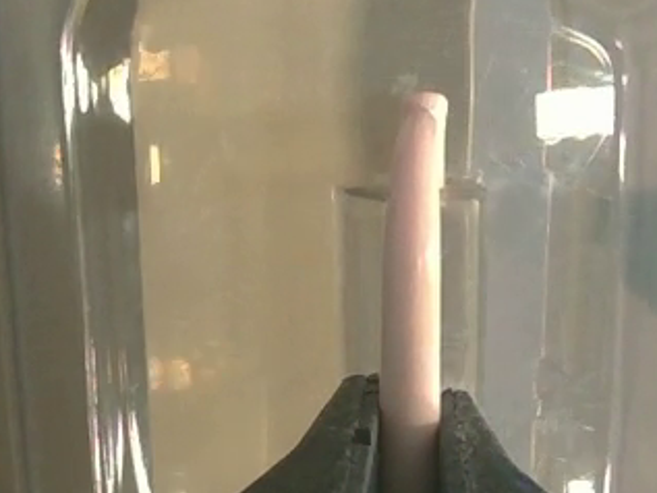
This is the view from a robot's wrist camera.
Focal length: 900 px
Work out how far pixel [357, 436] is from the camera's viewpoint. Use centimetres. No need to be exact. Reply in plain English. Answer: I'd estimate 11 cm.
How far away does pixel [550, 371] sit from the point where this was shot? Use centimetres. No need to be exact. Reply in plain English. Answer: Estimated at 19 cm.
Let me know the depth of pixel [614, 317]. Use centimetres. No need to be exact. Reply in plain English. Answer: Close to 20 cm.
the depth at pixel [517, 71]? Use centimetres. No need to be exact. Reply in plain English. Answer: Maybe 19 cm.
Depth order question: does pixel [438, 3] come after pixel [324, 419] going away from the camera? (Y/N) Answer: Y
